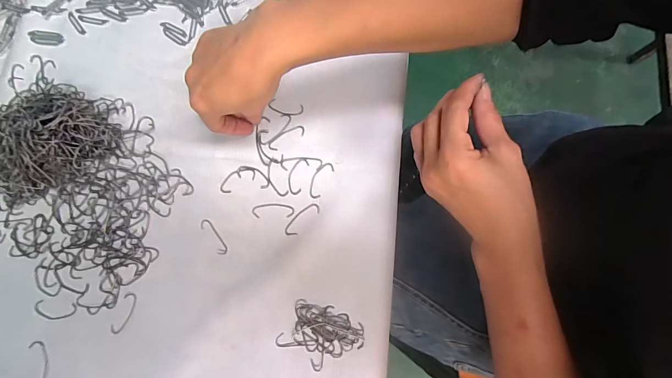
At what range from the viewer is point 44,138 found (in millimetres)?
323

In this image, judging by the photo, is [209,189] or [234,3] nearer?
[209,189]

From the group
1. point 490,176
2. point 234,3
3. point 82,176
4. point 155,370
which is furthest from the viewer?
point 234,3

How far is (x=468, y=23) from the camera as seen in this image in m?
0.249

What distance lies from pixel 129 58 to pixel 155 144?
0.103 m

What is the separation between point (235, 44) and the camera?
25.1cm

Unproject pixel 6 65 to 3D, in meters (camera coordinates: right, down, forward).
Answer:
(-0.347, -0.131, 0.373)

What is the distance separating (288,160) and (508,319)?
0.771ft

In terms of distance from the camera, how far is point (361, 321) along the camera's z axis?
0.326 m

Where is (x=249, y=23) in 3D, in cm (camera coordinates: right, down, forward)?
(-6.1, -11.8, 25.3)

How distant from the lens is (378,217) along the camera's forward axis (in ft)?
1.147

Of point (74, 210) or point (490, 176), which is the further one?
point (74, 210)

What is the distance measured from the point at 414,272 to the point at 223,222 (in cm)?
21.8

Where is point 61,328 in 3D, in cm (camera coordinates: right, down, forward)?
(-25.0, 12.7, 32.3)

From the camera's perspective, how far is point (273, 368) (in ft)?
1.040

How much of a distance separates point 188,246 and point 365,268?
0.562 feet

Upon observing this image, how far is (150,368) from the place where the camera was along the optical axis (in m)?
0.315

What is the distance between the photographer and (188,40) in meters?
0.385

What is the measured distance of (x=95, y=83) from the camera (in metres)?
0.370

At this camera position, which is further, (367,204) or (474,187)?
(367,204)

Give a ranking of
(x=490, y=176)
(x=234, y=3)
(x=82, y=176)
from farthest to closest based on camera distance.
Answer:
(x=234, y=3) → (x=82, y=176) → (x=490, y=176)

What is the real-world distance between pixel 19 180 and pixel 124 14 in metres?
0.204

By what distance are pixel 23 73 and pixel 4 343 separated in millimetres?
267
